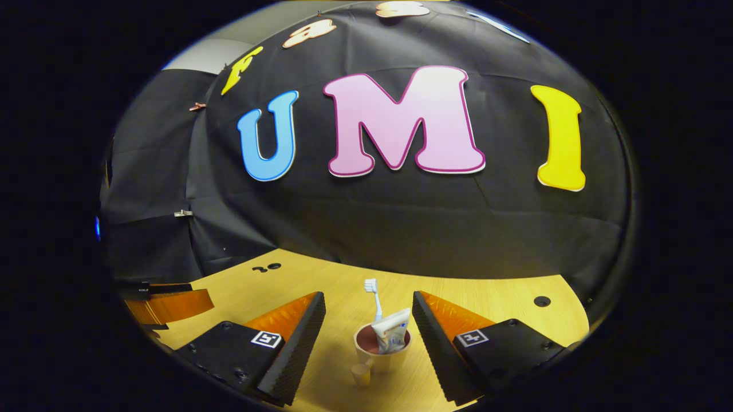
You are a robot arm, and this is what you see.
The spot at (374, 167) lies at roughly 42.2 cm from the camera.
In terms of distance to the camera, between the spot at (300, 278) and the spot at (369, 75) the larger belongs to the spot at (300, 278).
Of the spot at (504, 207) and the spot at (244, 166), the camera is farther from the spot at (244, 166).
